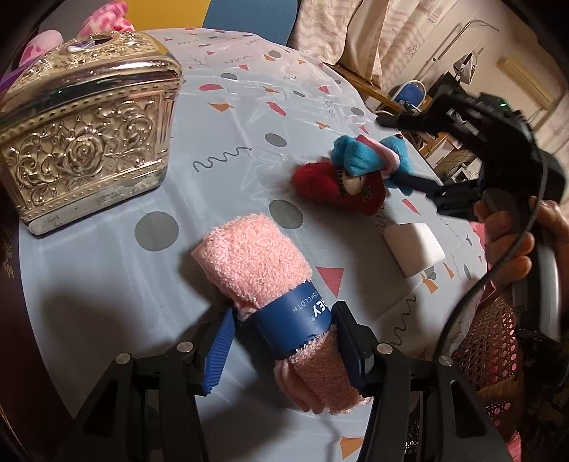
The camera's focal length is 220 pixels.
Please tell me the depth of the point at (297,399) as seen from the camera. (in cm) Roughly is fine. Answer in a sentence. Relative to the camera, the point at (297,399) sits at a depth of 9 cm.
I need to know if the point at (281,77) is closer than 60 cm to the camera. Yes
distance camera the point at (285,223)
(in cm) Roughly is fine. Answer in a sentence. In camera coordinates, the point at (285,223) has a depth of 17 cm.
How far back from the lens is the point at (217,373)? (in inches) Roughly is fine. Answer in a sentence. In this image, the depth of the point at (217,373) is roughly 3 in.
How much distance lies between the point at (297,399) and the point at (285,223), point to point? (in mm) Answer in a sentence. A straight line from the point at (297,399) to the point at (285,223) would be 126 mm long.
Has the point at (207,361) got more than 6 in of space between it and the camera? No
